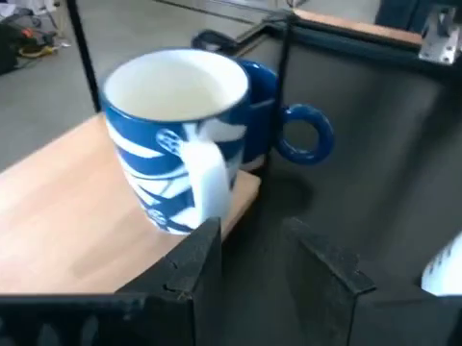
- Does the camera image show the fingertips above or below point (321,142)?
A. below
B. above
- A. below
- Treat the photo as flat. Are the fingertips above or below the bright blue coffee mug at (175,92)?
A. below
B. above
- A. below
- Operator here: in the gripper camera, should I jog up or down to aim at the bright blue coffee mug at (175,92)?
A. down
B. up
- B. up
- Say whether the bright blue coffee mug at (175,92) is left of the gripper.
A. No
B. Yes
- B. Yes
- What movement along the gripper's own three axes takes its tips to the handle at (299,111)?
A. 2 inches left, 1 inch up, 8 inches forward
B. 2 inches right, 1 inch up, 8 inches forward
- B. 2 inches right, 1 inch up, 8 inches forward
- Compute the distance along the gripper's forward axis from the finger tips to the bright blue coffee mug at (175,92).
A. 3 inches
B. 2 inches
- A. 3 inches
